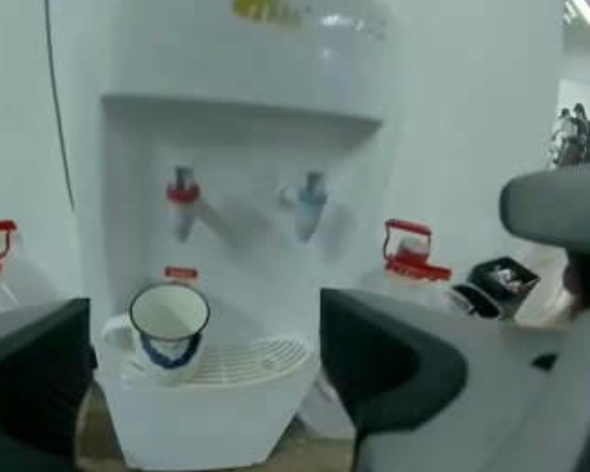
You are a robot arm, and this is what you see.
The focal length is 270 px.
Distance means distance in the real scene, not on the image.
Pixel (13, 203) and pixel (304, 91) are 53.8 cm apart.
The scene depth at pixel (13, 203) is 32.9 cm.
The direct distance between pixel (250, 396) and pixel (290, 254) works out to 22.9 cm.
